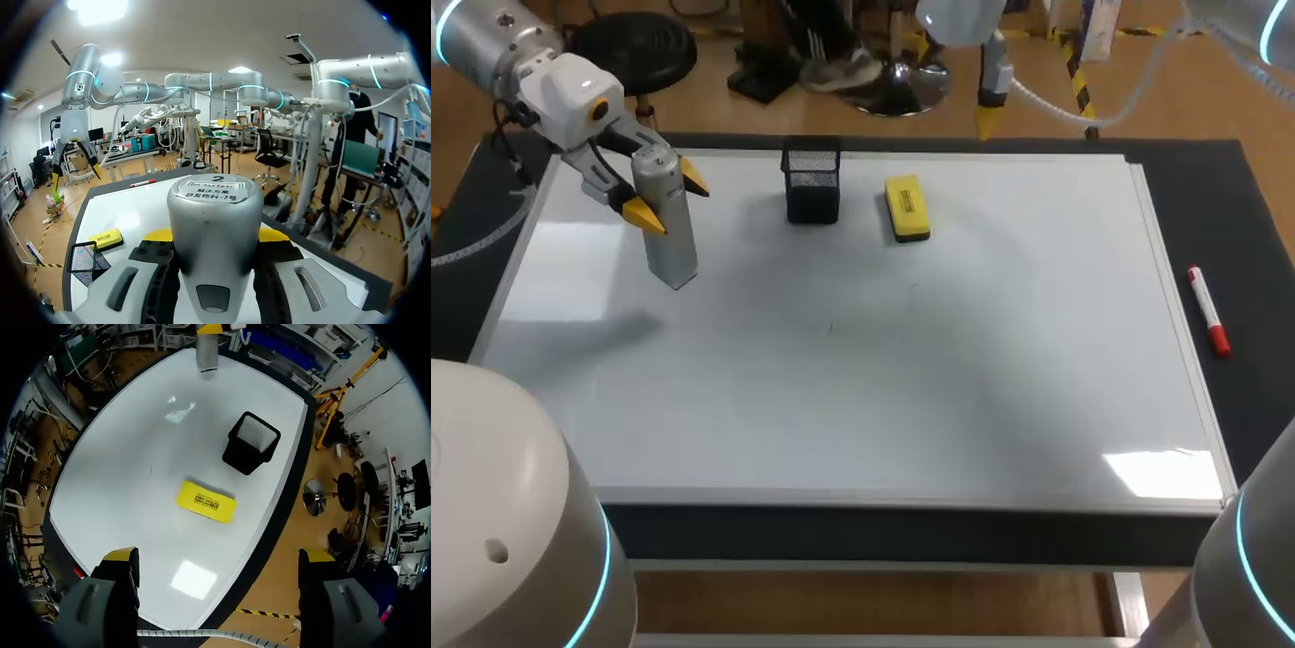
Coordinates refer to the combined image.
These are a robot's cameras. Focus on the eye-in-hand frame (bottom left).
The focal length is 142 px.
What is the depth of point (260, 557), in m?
0.286
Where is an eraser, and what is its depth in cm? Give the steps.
Pixel: (206, 500)
Edge pixels: (178, 491), (233, 513)
Size in the image = sqrt((233 - 178)^2 + (513 - 491)^2) = 59 px
Actual size: about 11.1 cm
Depth = focal length * actual size / size in the image = 142 * 11.1 / 59 = 26.7 cm
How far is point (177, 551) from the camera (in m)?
0.263
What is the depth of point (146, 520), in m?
0.264
